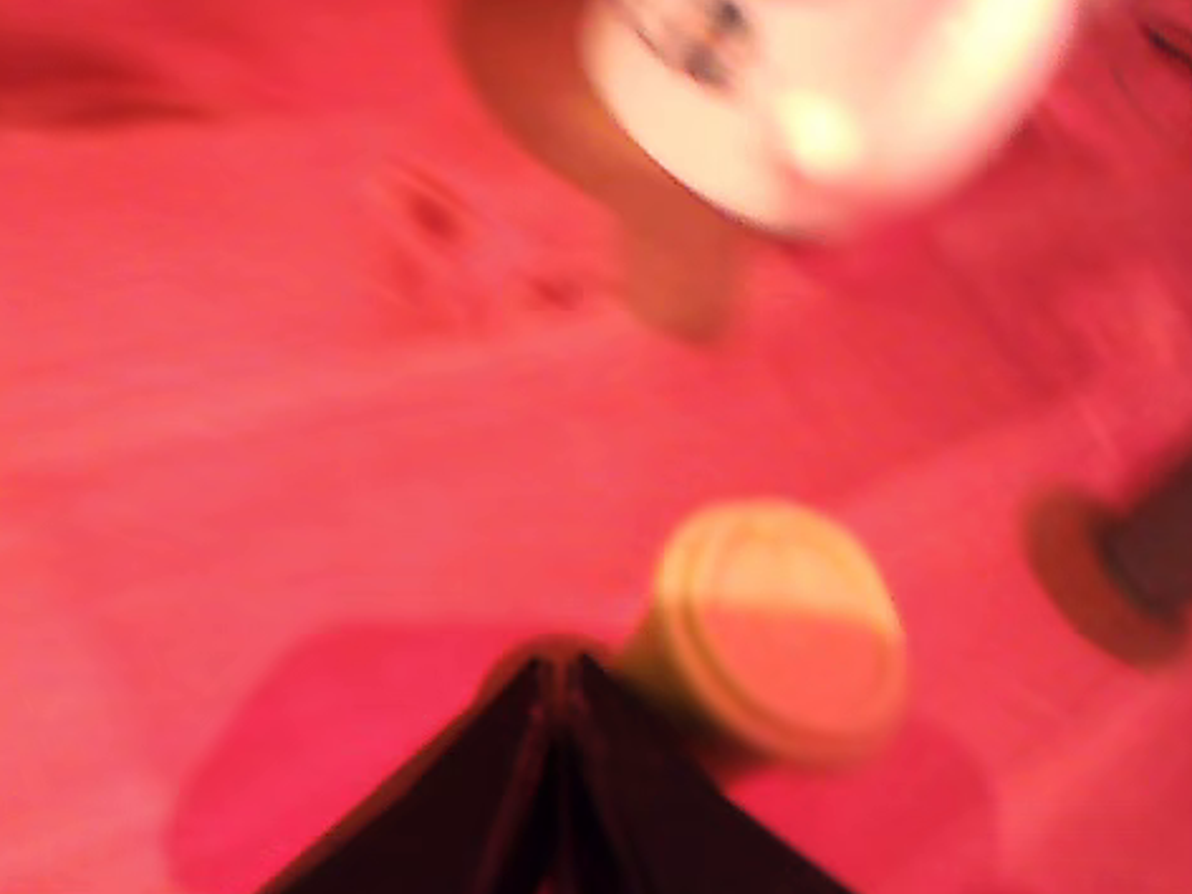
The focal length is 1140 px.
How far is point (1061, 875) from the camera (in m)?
0.162
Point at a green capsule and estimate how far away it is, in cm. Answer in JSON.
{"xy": [776, 635], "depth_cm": 11.7}
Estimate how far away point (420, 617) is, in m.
0.142
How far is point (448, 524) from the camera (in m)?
0.152
